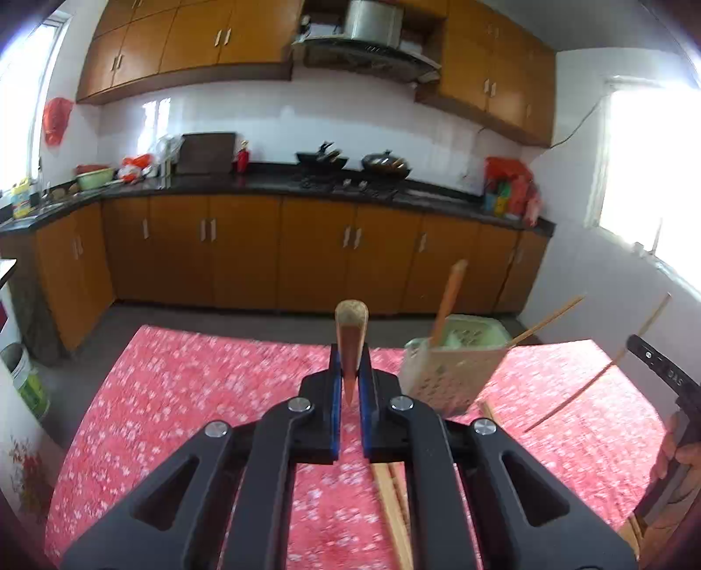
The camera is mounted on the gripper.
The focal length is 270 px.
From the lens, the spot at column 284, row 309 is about 1.56 m away.
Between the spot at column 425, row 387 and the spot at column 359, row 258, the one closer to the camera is the spot at column 425, row 387.
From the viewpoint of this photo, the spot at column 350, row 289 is 1.57 m away.
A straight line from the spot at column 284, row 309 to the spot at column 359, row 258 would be 0.53 m long.
